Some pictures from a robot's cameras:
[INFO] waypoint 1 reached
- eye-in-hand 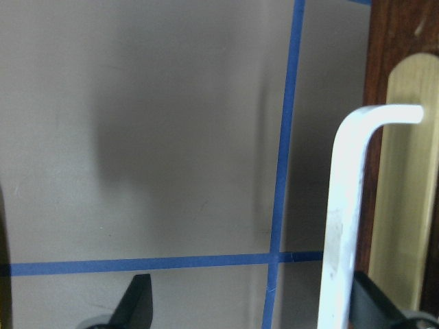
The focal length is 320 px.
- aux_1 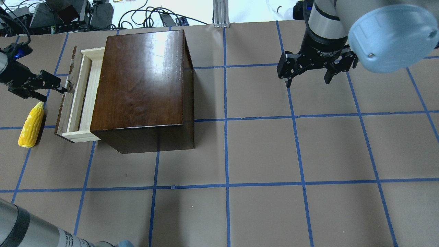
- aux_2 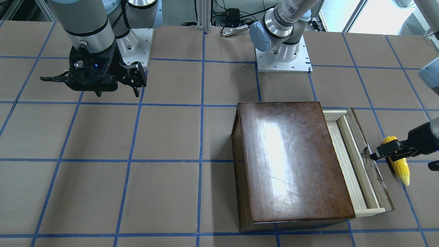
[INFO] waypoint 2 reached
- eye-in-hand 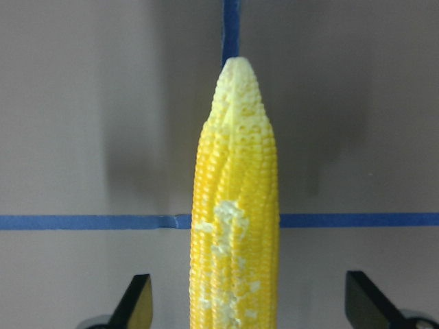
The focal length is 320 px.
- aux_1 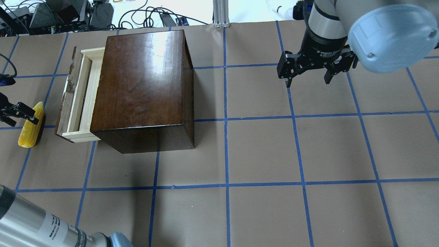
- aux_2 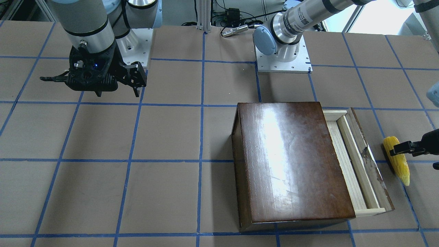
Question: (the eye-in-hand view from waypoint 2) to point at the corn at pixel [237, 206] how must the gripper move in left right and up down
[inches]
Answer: 0.2 inches to the left / 1.5 inches up.

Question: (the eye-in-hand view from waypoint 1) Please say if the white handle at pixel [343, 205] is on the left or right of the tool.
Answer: Right.

